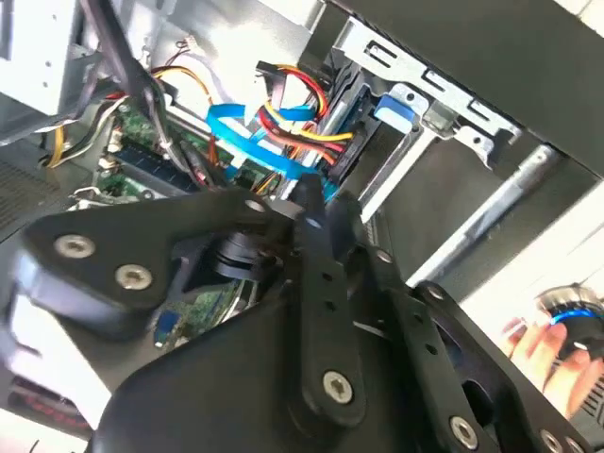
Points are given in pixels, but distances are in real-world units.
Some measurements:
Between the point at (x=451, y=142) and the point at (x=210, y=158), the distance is 18.2 centimetres.
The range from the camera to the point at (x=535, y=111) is 13.9 centimetres.
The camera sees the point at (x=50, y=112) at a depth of 17.2 centimetres.
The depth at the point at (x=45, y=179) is 33.1 centimetres.
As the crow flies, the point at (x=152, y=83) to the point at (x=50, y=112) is 8.0 centimetres.
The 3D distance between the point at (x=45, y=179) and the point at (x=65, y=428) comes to 21.8 centimetres.
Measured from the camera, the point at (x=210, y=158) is 28.9 centimetres away.
